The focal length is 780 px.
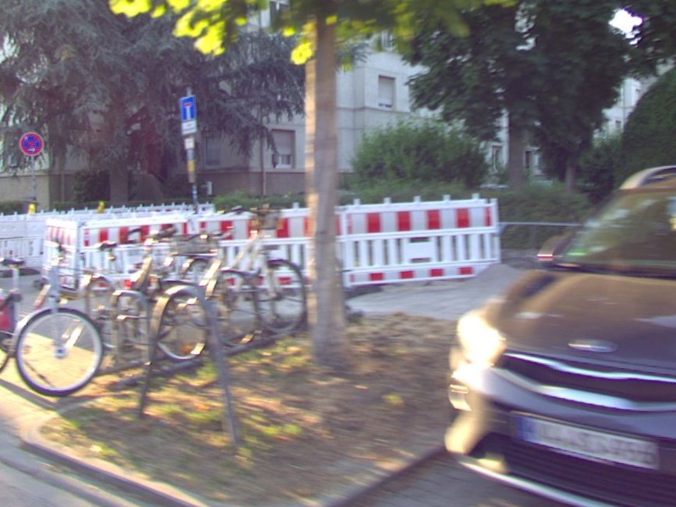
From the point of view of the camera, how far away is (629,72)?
12.2 metres

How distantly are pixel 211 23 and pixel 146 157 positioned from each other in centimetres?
2212

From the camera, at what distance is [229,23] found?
19.1ft

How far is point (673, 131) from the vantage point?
58.1 feet

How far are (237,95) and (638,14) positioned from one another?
19.1 metres

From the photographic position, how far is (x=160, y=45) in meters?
20.5

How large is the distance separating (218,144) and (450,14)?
28.1 meters

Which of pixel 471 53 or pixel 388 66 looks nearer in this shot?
pixel 471 53

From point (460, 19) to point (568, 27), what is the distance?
6.18m

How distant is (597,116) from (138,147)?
19.0m

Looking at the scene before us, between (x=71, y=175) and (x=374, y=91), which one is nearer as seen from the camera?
(x=71, y=175)

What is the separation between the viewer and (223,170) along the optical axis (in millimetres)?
33480

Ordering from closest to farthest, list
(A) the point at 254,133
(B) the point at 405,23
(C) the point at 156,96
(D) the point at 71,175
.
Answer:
(B) the point at 405,23 < (C) the point at 156,96 < (A) the point at 254,133 < (D) the point at 71,175

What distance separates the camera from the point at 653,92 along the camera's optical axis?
1880cm

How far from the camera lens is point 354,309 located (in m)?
8.86

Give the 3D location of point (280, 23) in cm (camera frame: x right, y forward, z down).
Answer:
(-40, 526, -154)

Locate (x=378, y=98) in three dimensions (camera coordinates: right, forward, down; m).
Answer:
(2.06, 39.10, -7.64)

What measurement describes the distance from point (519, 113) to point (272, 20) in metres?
7.64

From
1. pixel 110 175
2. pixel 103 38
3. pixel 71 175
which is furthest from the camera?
pixel 71 175

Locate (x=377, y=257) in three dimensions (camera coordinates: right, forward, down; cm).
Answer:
(58, 1153, 5)

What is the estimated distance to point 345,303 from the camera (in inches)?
304

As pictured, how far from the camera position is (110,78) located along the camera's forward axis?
866 inches

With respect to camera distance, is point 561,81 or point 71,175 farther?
point 71,175
